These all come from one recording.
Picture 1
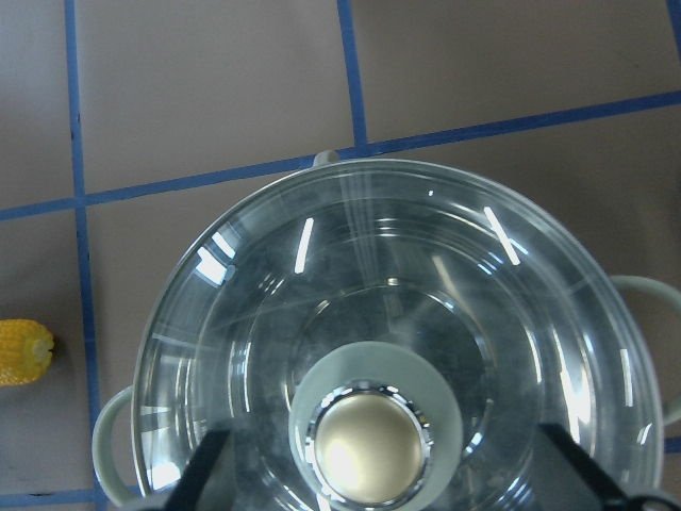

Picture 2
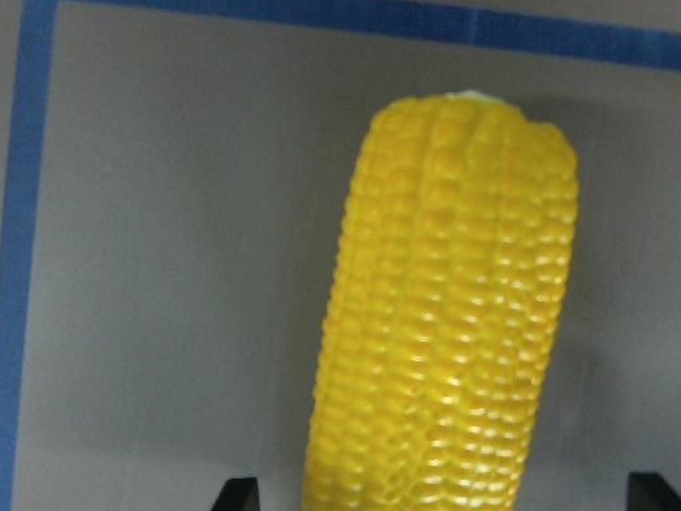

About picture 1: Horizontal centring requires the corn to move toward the right.
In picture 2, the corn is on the right.
